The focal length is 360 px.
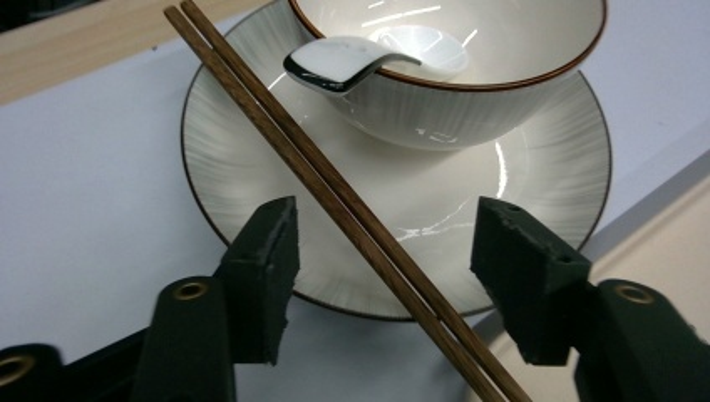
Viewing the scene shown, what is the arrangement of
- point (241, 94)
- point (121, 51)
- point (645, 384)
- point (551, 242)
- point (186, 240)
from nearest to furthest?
1. point (645, 384)
2. point (551, 242)
3. point (241, 94)
4. point (186, 240)
5. point (121, 51)

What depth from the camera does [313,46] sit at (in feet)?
0.29

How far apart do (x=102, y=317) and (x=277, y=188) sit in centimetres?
8.7

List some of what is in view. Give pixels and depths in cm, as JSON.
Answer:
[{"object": "white spoon", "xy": [344, 64], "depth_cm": 8.5}, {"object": "white plate", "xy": [545, 168], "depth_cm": 16.6}]

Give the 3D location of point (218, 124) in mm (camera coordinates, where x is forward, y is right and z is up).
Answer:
(164, -62, 35)

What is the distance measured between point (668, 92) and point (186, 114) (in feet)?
0.88

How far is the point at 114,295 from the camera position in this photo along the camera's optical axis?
0.15 m

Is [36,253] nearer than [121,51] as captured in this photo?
Yes

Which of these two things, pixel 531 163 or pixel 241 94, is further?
pixel 531 163

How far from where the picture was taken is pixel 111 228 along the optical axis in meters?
0.16

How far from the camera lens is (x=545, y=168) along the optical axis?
16.6 cm

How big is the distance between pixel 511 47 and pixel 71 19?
29.2cm

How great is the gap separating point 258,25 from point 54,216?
0.430 feet

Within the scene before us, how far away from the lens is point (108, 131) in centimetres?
18.5

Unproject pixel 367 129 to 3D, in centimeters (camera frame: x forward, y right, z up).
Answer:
(14.1, 0.5, 2.8)

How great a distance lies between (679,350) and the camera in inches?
2.08

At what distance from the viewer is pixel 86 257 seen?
0.510 feet

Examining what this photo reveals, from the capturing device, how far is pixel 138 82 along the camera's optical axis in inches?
7.87
